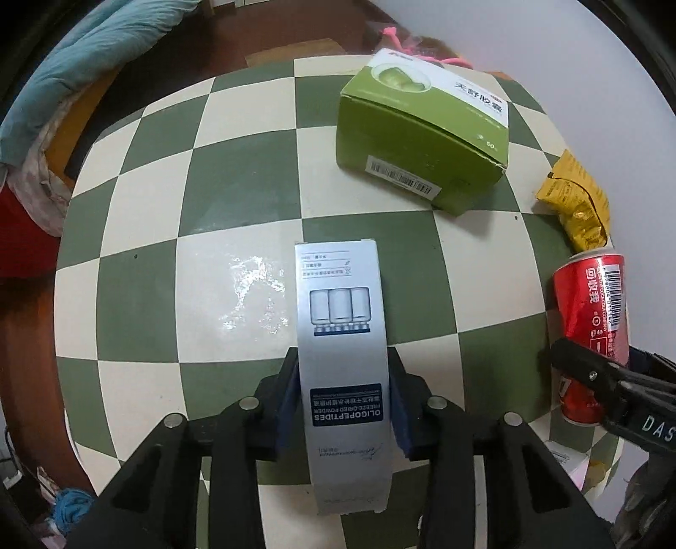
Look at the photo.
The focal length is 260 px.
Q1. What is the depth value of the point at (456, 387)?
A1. 143mm

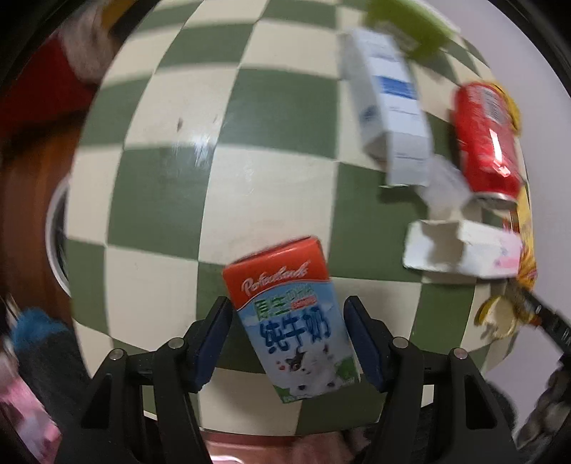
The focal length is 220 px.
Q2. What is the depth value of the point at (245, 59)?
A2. 127mm

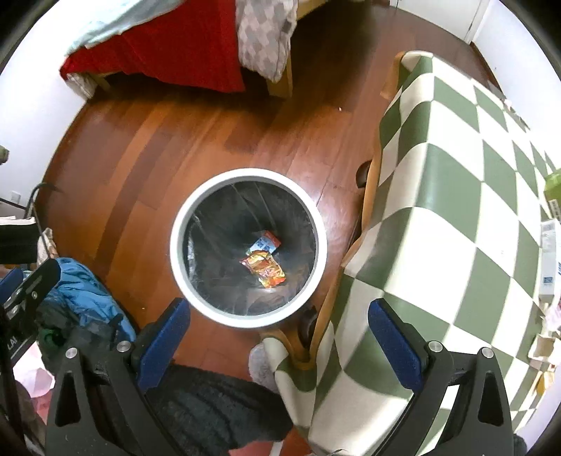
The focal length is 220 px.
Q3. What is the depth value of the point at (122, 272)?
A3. 638mm

